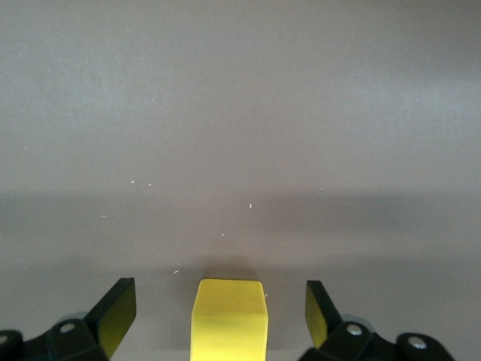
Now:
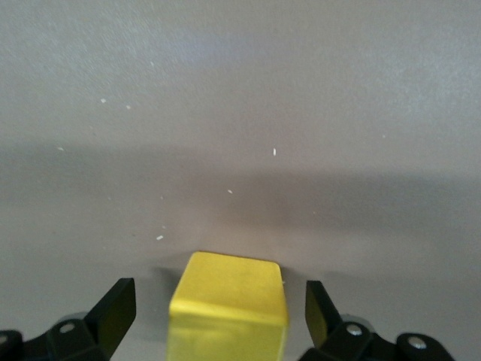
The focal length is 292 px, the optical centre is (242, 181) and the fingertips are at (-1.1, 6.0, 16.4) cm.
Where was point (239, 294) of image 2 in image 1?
[234, 304]
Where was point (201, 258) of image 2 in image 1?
[207, 282]
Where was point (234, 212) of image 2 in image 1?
[227, 248]
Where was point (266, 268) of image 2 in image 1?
[252, 285]
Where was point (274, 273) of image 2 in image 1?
[258, 289]
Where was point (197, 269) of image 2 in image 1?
[205, 290]
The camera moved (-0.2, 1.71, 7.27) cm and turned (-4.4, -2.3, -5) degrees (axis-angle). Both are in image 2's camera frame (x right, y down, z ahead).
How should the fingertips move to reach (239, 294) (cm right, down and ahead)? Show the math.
Match in image 1: (234, 304)
Lens distortion: small
Corrected for the turn = (234, 304) rotated by (4.4, 2.3, 5) degrees = (236, 278)
Shift in y = 278 − 294 = -16 px
Pixels from centre = 278 − 181 = 97 px
Depth = (focal length × move down − pixels from centre × move ahead) ÷ shift = (292 × 1.71 − 97 × 7.27) ÷ (-16) = (499.32 − 705.19) ÷ (-16) = -205.87 ÷ (-16) = 12.9 cm
Right of the camera = (x − centre x) × depth ÷ focal length = (239 − 242) × 12.9 ÷ 292 = -0.1 cm
Down from the camera = (y − centre y) × depth ÷ focal length = (294 − 181) × 12.9 ÷ 292 = 5.0 cm
From the fingertips = (right, down, depth) − fingertips = (-0.1, 5.0, 12.9) − (-1.1, 6.0, 16.4) = (1.0, -1.0, -3.5) cm
Would closing now pinch that exact spot? maybe
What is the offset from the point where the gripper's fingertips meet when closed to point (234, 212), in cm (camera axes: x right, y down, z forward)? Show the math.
Match in image 1: (227, 248)
Lens distortion: small
Corrected for the turn = (227, 248) rotated by (4.4, 2.3, 5) degrees = (234, 224)
Shift in y = 224 − 212 = 12 px
Pixels from centre = 224 − 181 = 43 px
Depth = (focal length × move down − pixels from centre × move ahead) ÷ shift = (292 × 1.71 − 43 × 7.27) ÷ 12 = (499.32 − 312.61) ÷ 12 = 186.71 ÷ 12 = 15.6 cm
Right of the camera = (x − centre x) × depth ÷ focal length = (234 − 242) × 15.6 ÷ 292 = -0.4 cm
Down from the camera = (y − centre y) × depth ÷ focal length = (212 − 181) × 15.6 ÷ 292 = 1.7 cm
From the fingertips = (right, down, depth) − fingertips = (-0.4, 1.7, 15.6) − (-1.1, 6.0, 16.4) = (0.7, -4.3, -0.8) cm
Would closing now pinch that exact spot? no
